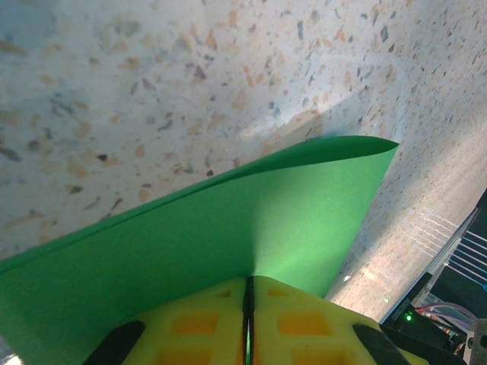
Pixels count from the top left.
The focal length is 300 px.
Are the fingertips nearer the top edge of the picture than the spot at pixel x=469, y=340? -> yes
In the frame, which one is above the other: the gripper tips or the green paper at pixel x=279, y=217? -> the green paper at pixel x=279, y=217
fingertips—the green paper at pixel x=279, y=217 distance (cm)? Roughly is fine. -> approx. 3 centimeters
